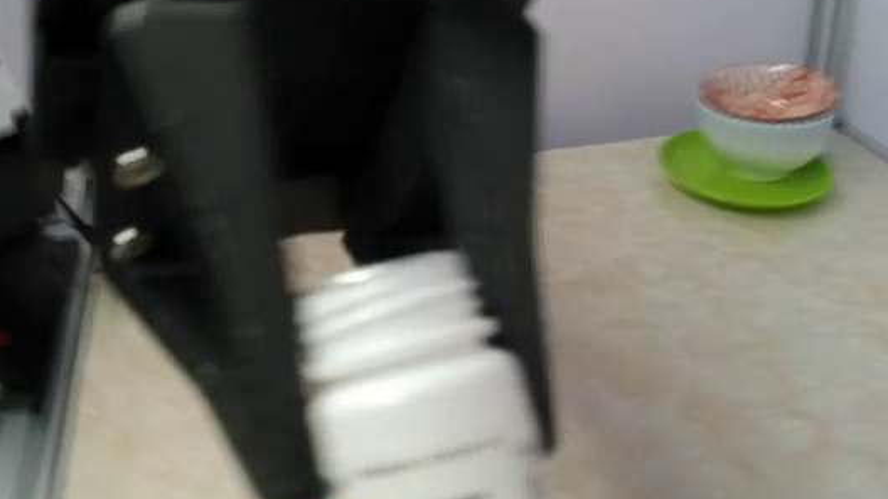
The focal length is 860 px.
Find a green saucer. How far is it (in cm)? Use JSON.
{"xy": [691, 162], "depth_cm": 72.5}
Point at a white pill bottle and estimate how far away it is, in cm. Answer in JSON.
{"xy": [422, 423], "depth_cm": 10.9}
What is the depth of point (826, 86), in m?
0.681
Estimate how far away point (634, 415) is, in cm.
45.8
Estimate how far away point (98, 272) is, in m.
0.630
